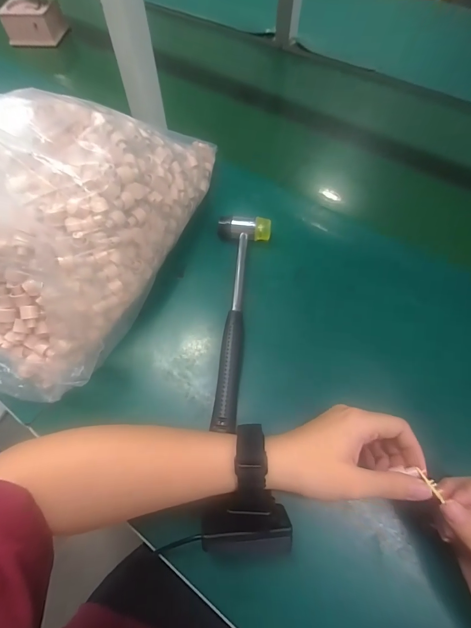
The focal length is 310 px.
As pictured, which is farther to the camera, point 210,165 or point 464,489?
point 210,165

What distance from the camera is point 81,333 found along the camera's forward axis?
32.5 centimetres

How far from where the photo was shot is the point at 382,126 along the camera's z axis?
2.646ft

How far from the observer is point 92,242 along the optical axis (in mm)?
306

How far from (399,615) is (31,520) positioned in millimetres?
297

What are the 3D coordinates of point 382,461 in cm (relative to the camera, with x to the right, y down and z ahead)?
(12.9, 12.9, 27.5)

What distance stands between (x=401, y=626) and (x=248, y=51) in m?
1.002

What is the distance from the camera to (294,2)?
64.1 cm

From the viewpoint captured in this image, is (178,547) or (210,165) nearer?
(178,547)

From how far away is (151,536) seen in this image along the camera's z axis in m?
0.273

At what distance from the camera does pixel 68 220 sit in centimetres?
29.0

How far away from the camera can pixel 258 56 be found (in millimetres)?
738

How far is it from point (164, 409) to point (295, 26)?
0.828 m

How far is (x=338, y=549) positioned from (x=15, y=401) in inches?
13.53

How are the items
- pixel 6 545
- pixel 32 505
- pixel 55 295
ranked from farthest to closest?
1. pixel 55 295
2. pixel 32 505
3. pixel 6 545

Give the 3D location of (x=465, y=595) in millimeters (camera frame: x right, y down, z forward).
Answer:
(181, 222, 248)

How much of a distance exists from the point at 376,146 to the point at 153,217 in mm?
819

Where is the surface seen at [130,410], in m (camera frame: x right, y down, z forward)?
(-0.113, 0.104, 0.339)

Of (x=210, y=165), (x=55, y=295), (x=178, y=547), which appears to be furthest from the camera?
(x=210, y=165)

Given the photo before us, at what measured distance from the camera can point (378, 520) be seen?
29.5cm

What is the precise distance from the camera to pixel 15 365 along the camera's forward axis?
1.037ft

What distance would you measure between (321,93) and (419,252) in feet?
1.864

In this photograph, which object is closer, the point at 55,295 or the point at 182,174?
the point at 55,295
